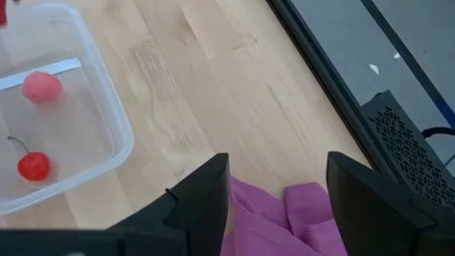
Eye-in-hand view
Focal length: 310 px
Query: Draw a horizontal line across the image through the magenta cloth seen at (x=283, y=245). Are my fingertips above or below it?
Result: The fingertips appear above the magenta cloth seen at (x=283, y=245) in the image.
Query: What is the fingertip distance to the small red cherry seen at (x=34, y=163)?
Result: Approximately 0.25m.
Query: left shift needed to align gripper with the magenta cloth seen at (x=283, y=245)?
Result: Nope.
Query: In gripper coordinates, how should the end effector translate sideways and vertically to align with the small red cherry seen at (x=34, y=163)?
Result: Go 0.19m left and 0.08m down.
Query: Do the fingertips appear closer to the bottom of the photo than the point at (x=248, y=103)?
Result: Yep.
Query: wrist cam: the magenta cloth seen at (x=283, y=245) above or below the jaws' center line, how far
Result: You need 0.15m down.
